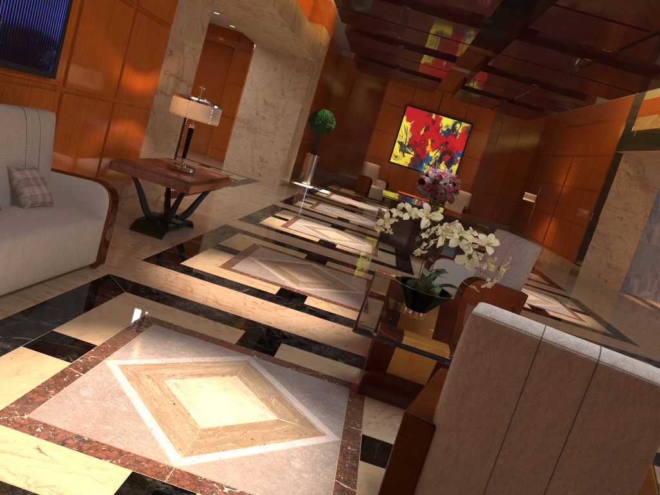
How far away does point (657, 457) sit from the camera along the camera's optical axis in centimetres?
353

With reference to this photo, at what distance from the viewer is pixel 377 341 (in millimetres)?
3093

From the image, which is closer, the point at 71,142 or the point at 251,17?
the point at 71,142

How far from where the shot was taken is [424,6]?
7.80m

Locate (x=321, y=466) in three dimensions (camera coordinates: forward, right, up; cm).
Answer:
(235, -3, -99)

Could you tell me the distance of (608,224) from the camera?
1184 centimetres

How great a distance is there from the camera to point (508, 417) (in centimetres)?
159

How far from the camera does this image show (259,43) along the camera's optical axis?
1181cm

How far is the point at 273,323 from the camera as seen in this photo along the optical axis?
3832 mm

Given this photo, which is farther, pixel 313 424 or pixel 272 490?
pixel 313 424

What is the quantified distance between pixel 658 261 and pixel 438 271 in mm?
10674

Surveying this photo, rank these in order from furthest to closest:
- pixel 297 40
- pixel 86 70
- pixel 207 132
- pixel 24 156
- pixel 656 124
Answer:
pixel 207 132, pixel 656 124, pixel 297 40, pixel 86 70, pixel 24 156

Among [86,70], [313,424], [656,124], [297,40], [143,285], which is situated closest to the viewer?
[313,424]

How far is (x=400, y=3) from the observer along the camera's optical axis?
7.83m

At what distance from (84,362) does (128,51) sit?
3153 mm

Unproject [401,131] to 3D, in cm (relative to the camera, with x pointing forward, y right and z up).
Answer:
(1658, 207, 270)

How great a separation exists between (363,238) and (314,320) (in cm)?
454

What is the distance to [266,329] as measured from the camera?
3.70 m

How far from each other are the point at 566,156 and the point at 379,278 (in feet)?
42.4

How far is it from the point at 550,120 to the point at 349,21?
1059cm

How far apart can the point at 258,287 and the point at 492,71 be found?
7765 mm

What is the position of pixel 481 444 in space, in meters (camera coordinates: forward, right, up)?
(1.64, 0.44, -0.63)

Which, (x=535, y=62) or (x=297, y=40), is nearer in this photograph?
(x=535, y=62)
